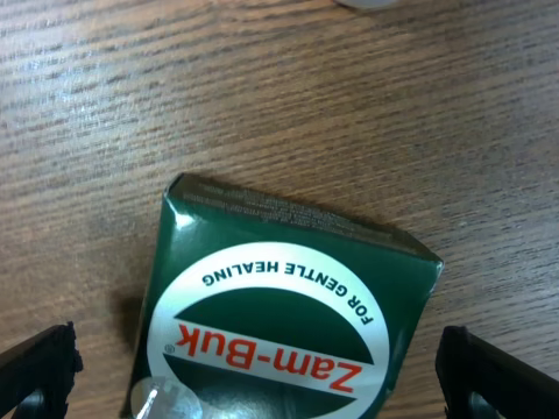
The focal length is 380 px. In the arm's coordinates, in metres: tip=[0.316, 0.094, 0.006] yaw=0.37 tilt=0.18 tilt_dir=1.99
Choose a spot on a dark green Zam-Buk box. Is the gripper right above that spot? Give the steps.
Dark green Zam-Buk box: at (282, 326)
Spot straight below the gripper: (256, 344)
Error right in the image ~ 0.006 m
Error up in the image ~ 0.010 m
Image right, in the arm's axes = (cos(yaw), sin(yaw)) = (cos(0.37), sin(0.37)) = (0.932, 0.362)
Image up, in the arm's axes = (-sin(yaw), cos(yaw)) = (-0.362, 0.932)
Move = error right * image right + error up * image up = 0.006 * (0.932, 0.362) + 0.010 * (-0.362, 0.932) = (0.002, 0.011) m
Goal = tip + move = (0.316, 0.094) + (0.002, 0.011) = (0.318, 0.105) m
Length of the move = sqrt(0.002**2 + 0.011**2) = 0.011 m
Lined up (within 0.02 m)? 0.011 < 0.02, so yes
